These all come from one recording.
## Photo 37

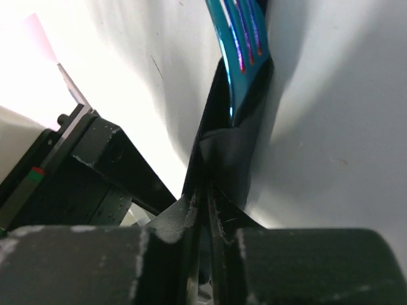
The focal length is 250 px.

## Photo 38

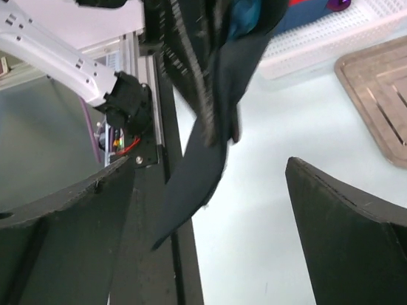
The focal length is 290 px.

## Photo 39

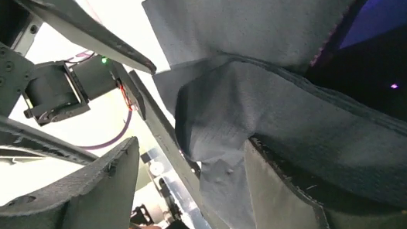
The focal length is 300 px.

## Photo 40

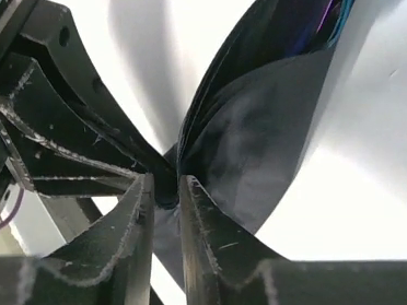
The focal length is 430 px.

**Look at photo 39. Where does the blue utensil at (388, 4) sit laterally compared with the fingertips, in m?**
0.043 m right

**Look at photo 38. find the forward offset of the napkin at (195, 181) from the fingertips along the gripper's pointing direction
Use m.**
0.014 m

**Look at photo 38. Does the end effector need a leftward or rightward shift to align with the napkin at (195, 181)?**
Left

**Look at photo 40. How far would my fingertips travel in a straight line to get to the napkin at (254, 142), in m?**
0.039 m

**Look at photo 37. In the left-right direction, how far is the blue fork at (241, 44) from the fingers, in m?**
0.012 m right

